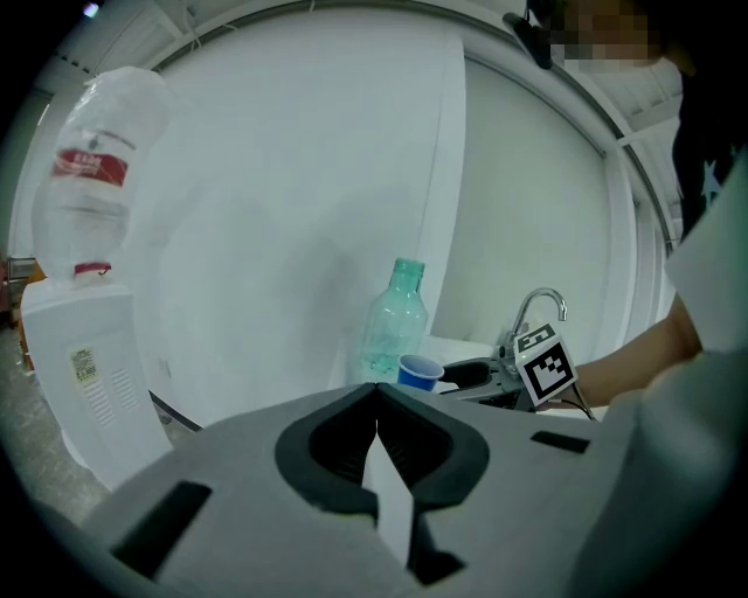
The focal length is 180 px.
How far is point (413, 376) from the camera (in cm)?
23.4
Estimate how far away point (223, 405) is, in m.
0.54
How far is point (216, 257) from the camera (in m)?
0.46
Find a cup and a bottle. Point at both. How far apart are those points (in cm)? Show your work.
Cup: at (424, 376), depth ~ 23.1 cm
Bottle: at (399, 317), depth ~ 33.4 cm
Difference across the image ~ 7.8 cm
Depth difference = 33.4 - 23.1 = 10.3 cm
Total distance = sqrt(difference across the image**2 + depth difference**2) = sqrt(7.8**2 + 10.3**2) = 12.9 cm
